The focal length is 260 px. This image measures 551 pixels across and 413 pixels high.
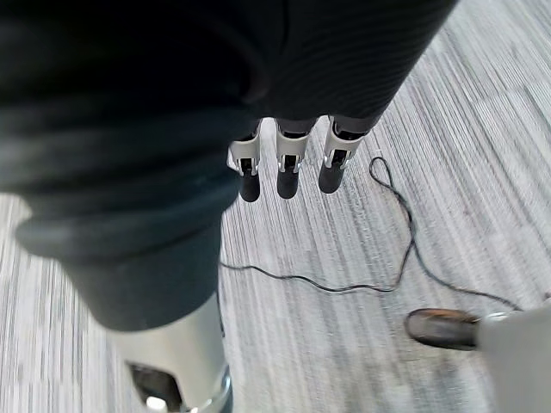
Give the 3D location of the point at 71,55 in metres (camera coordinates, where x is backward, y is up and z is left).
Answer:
(-0.039, 0.024, 0.030)

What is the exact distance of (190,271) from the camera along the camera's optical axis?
6.6 cm

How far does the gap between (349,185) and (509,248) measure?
0.33 metres

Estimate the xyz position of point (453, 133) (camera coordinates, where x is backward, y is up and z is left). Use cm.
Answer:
(-57.5, 18.4, -40.6)

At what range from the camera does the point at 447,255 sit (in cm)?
53.5

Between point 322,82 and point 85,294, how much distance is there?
80 mm

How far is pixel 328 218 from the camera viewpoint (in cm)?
62.5

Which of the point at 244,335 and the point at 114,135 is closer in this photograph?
the point at 114,135

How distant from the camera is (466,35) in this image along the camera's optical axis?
60.4cm

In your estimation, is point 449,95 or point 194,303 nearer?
point 194,303

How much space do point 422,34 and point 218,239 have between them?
7.4 centimetres

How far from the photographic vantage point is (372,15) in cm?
5.7

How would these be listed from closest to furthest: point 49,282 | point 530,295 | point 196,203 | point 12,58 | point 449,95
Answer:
point 12,58
point 196,203
point 530,295
point 449,95
point 49,282

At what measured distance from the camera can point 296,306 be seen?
60.9 cm

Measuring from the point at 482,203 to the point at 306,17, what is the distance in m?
0.64

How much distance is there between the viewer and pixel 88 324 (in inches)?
32.72

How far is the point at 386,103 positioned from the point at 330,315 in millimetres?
566

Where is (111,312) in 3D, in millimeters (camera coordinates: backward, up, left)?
(-63, -23, 38)

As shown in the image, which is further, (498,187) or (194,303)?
(498,187)

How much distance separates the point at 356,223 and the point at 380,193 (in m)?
0.09

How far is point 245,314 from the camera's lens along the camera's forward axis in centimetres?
64.8

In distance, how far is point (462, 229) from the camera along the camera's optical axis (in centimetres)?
53.5

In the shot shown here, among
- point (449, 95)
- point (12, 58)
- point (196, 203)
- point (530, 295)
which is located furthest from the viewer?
point (449, 95)
